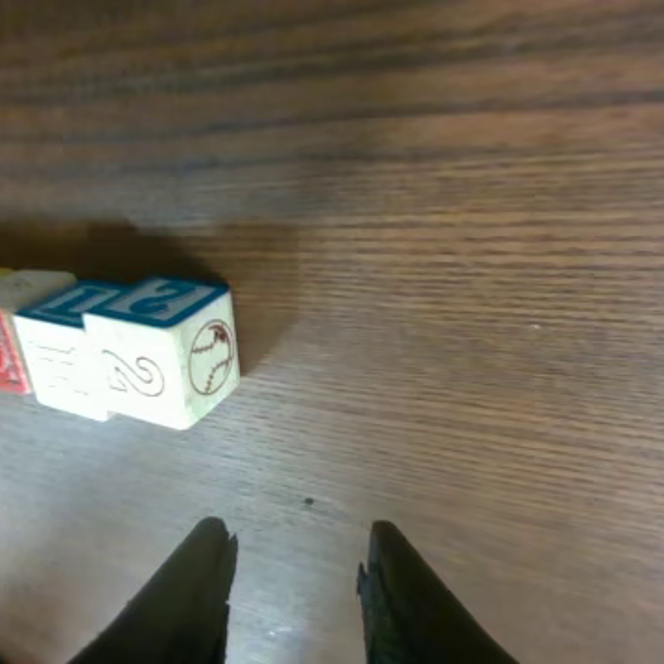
does the pale block located at [161, 338] fall within 5 centimetres of gripper tips
True or false?
False

pointing at the blue-marked end cube located at [67, 312]: required horizontal and vertical move
Report lengths in cm. Tell me briefly.
About 6.6 centimetres to the left and 0.4 centimetres up.

Give the along-axis distance from the fingertip plane to the blue-marked end cube located at [67, 312]. Report lengths in cm. Tell me briefly.
Approximately 8.7 centimetres.

